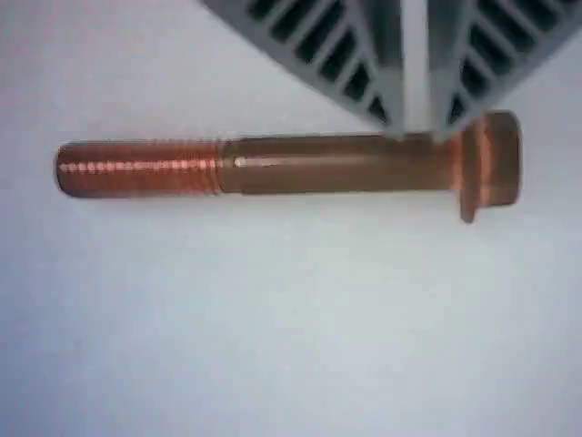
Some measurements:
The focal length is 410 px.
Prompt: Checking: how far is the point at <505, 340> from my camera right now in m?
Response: 0.153 metres

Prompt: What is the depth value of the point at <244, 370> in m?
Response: 0.156 metres

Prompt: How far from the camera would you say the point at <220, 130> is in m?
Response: 0.176 metres

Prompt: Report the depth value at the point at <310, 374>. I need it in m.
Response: 0.155 metres

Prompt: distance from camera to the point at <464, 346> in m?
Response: 0.154 metres

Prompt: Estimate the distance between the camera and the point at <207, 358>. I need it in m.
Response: 0.158 metres

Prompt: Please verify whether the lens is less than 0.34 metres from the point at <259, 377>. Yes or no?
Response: yes

